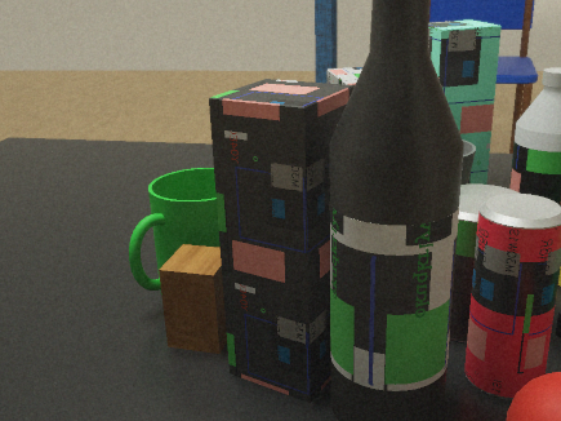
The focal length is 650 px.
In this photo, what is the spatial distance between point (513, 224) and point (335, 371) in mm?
145

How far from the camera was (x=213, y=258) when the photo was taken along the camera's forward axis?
0.508 metres

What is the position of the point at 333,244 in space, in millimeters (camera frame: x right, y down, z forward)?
(32, 21, 392)

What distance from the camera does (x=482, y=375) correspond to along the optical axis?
447 mm

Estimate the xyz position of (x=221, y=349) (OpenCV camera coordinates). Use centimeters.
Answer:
(-4.7, 11.0, 51.1)

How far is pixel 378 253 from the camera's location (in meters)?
0.365

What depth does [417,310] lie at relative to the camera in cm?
37.7

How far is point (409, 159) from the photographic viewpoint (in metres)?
0.343

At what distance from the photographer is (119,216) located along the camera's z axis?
0.785 meters

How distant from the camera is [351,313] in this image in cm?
39.0

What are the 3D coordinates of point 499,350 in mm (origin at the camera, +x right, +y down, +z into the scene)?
(145, 93, 433)

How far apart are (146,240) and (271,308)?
12.34 inches

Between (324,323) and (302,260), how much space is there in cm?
6.1

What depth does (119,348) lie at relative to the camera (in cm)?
52.0

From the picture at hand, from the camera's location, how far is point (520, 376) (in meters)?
0.436
